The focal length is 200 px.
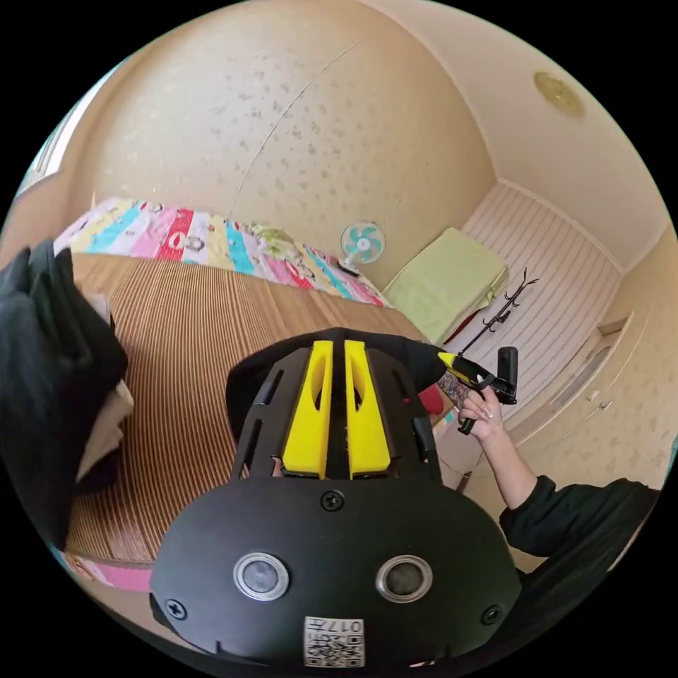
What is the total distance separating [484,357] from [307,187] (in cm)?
245.4

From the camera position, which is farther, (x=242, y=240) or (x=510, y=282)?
(x=510, y=282)

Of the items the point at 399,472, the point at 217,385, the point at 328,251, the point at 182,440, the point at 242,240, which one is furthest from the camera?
the point at 328,251

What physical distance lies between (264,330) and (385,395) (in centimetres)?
52.8

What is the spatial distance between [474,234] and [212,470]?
3108mm

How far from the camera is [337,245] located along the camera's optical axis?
1.656 metres

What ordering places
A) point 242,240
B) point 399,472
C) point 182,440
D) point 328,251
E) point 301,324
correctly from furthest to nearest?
point 328,251 > point 242,240 > point 301,324 > point 182,440 > point 399,472

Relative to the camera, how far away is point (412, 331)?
1.284 meters

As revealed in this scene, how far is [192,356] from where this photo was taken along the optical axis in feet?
1.157

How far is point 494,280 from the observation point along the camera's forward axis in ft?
5.438

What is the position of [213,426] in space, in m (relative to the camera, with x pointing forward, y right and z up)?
(0.285, -0.222, -0.138)

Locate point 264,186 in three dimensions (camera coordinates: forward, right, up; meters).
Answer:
(1.040, -0.535, 1.088)

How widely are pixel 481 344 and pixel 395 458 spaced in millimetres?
2531

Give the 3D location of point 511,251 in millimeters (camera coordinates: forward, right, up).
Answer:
(1743, 2064, 1156)

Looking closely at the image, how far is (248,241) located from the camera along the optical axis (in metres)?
0.986

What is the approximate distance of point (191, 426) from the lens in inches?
10.20

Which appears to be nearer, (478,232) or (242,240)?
(242,240)

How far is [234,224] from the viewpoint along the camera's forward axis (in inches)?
42.14

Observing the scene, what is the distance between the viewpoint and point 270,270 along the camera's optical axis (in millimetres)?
890

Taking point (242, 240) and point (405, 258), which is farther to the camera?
point (405, 258)

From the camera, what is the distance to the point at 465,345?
2.118 metres

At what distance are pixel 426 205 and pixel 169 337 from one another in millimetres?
2350

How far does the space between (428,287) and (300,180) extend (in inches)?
66.31
